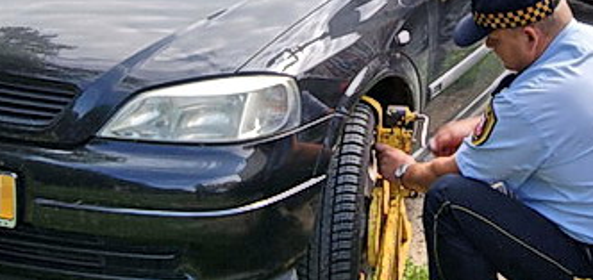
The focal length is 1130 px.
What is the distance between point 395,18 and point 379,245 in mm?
748

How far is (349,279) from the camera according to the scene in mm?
3388

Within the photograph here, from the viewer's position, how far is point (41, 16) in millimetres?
3316

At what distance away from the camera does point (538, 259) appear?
2948 mm

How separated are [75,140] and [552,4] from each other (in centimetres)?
129

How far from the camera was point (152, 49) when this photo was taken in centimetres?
312

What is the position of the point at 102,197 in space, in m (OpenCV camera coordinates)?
(-0.49, 0.14, 2.96)

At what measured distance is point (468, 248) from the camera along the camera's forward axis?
10.1ft

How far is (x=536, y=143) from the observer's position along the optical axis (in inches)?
112

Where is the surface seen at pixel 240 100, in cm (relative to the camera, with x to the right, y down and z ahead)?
(-15, -10, 301)

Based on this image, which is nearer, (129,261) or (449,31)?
(129,261)

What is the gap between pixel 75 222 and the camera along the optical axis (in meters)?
2.98

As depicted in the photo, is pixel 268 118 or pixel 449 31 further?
pixel 449 31

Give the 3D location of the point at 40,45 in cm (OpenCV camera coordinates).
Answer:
(-70, -26, 315)

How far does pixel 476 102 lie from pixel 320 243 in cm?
170

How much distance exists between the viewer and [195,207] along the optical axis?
9.65 ft

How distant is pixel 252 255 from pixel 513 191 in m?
0.72

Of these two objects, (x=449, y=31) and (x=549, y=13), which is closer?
(x=549, y=13)

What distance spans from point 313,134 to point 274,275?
0.40 m

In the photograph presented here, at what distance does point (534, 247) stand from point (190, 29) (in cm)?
114

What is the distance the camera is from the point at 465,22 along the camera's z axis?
3.08m
